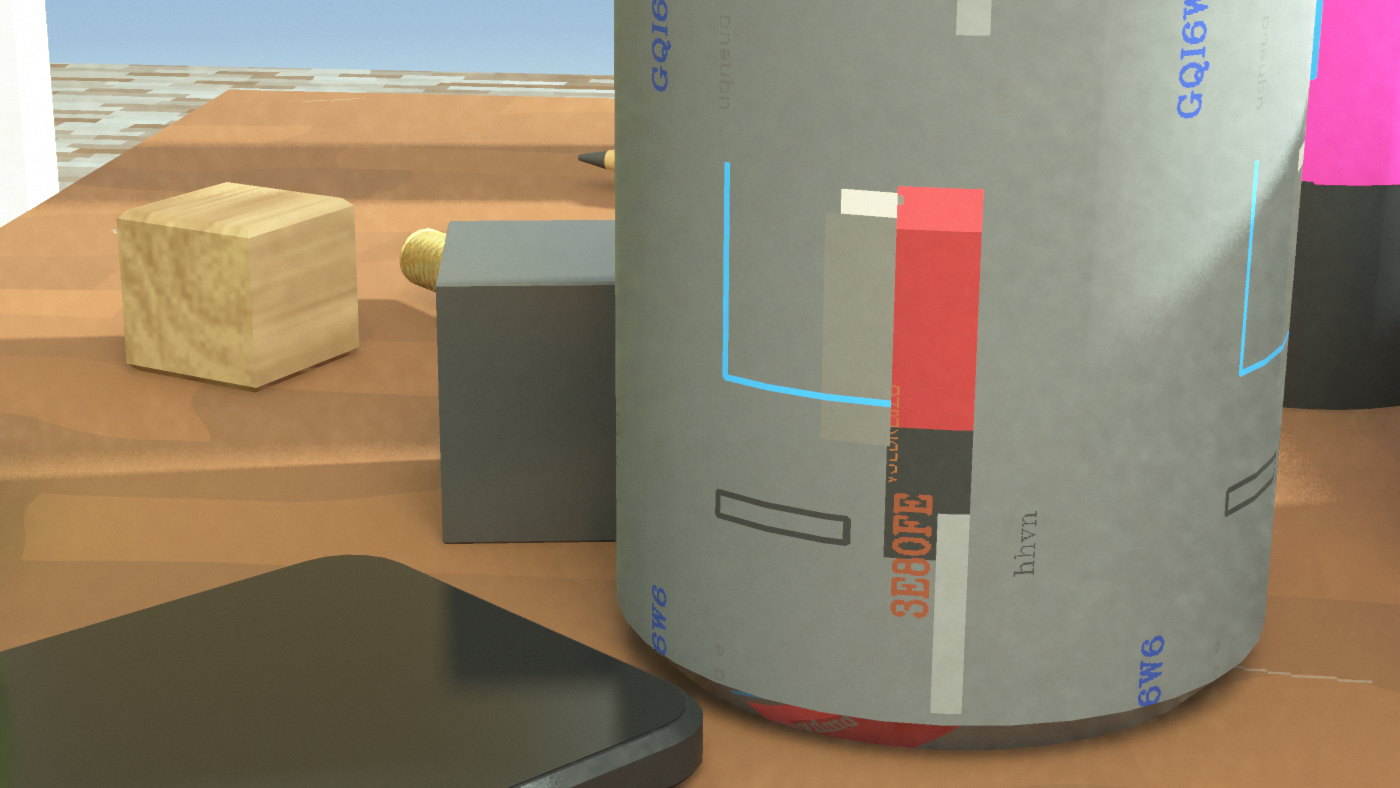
Is the camera closer to the cube at pixel (238, 285) than to the point at (269, 715)? Answer in JSON. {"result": false}
Tell me if the point at (542, 272) is beyond 7.5 inches from the camera. Answer in JSON. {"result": true}
Which sits further from the lens, the point at (963, 8) or the point at (386, 582)? Answer in JSON. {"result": "point at (386, 582)"}
Compare the point at (958, 522) with the point at (580, 239): which one is closer to the camera? Answer in JSON. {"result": "point at (958, 522)"}
What's the distance to the point at (1232, 213) from the camera position in inches? Answer in JSON. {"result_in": 10.6}
